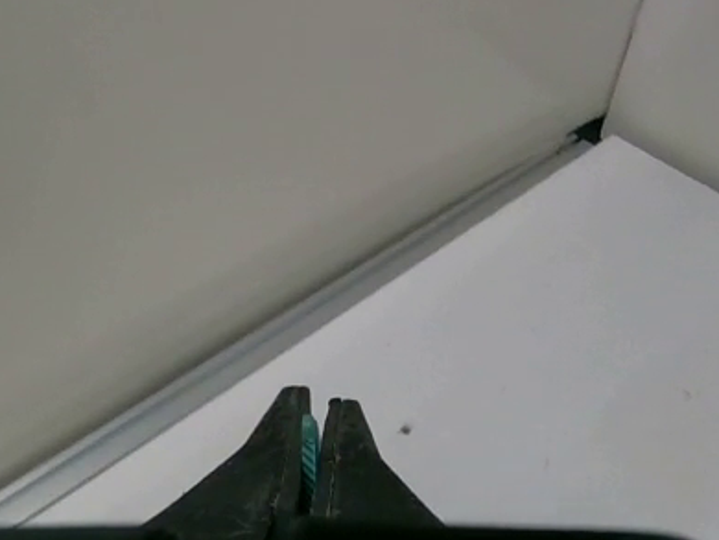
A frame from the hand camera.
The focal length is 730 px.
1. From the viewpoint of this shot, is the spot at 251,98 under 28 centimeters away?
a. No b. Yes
a
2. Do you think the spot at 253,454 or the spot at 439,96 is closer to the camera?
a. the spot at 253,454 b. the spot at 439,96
a
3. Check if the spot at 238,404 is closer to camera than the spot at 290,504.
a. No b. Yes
a
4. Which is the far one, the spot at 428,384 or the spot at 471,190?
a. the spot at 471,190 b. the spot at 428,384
a
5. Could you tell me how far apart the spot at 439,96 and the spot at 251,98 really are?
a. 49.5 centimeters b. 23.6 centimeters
b
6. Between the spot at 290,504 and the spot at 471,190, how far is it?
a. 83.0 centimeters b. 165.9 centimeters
a
